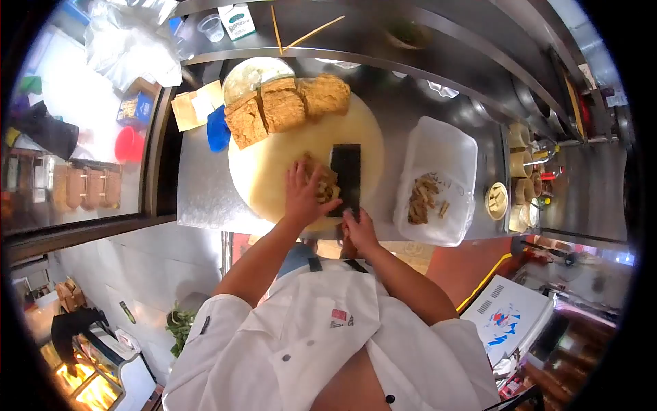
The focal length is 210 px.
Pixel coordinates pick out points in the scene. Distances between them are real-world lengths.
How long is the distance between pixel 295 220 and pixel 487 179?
906 mm

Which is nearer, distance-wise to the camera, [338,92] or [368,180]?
[338,92]

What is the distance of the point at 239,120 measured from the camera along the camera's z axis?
0.539 metres

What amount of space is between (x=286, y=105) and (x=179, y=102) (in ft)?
1.358

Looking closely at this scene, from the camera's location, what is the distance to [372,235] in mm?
530

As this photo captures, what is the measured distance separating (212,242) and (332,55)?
1.440m

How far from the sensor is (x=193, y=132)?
0.636 meters

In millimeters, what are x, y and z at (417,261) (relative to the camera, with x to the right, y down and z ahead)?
(834, 571, 1628)

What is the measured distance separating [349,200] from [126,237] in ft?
6.560

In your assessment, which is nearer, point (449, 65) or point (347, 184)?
point (347, 184)

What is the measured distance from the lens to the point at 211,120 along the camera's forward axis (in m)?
0.618

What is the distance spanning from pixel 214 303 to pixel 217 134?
0.536m

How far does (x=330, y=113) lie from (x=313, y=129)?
0.068 m

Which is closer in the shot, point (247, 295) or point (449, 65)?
point (247, 295)

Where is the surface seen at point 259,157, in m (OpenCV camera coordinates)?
(-0.176, -0.109, 0.579)

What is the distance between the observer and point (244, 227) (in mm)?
1482

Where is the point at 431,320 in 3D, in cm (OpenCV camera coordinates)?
(22.6, 25.5, 33.2)

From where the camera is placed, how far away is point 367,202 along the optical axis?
0.638 metres

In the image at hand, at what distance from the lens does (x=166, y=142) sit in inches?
26.09

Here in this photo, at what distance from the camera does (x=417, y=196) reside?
65.6 cm

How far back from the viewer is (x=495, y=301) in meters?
1.333

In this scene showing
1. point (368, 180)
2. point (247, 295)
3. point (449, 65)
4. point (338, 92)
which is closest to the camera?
point (247, 295)

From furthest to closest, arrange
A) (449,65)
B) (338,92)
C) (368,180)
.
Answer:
(449,65) → (368,180) → (338,92)
